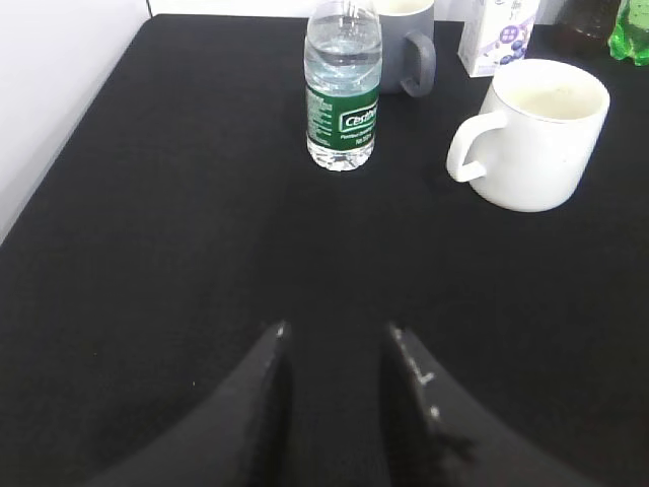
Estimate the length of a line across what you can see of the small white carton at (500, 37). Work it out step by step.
Physical span ≈ 6.6 cm
Edge pixels: (463, 28), (527, 44)
Span in pixels = √((527 - 463)² + (44 - 28)²) = 66 px
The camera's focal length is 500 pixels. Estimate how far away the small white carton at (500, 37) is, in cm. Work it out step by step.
Distance from the camera = focal length × physical span / span in pixels = 500 × 6.6 / 66 = 50.0 cm
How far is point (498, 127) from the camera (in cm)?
36.1
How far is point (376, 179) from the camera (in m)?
0.418
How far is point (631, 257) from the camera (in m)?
0.363
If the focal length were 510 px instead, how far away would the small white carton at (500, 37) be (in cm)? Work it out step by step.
Distance from the camera = focal length × physical span / span in pixels = 510 × 6.6 / 66 = 51.0 cm
